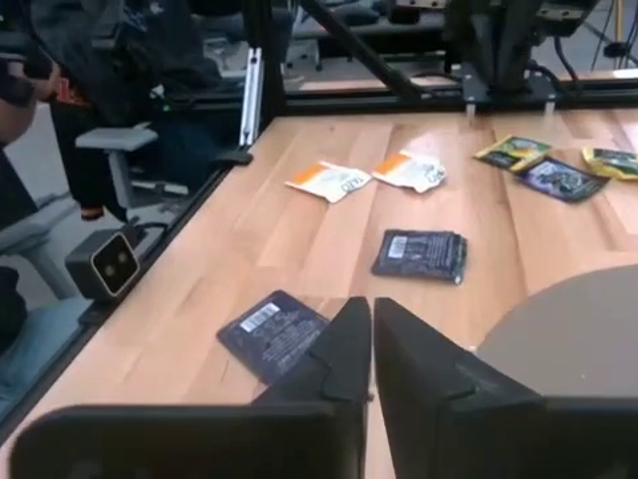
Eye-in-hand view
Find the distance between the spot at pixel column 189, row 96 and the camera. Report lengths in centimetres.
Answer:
roughly 78.7 centimetres
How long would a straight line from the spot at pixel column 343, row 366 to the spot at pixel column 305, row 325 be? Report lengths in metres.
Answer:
roughly 0.259 metres
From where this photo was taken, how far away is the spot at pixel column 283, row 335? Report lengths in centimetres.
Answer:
roughly 31.6 centimetres
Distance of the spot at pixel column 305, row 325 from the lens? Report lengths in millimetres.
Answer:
roughly 323 millimetres
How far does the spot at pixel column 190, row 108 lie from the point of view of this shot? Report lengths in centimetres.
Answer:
roughly 76.7 centimetres
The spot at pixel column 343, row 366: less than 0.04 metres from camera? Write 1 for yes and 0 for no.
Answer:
0
